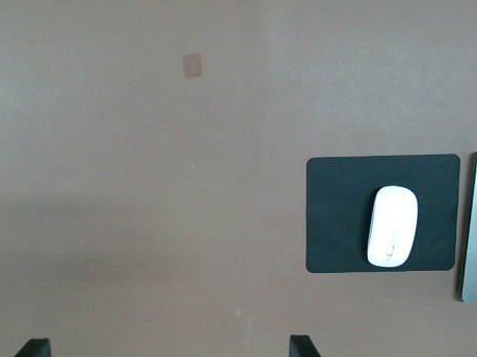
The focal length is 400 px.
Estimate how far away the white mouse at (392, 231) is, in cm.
54.6
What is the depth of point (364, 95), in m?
0.537
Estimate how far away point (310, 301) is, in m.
0.574
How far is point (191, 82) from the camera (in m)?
0.542
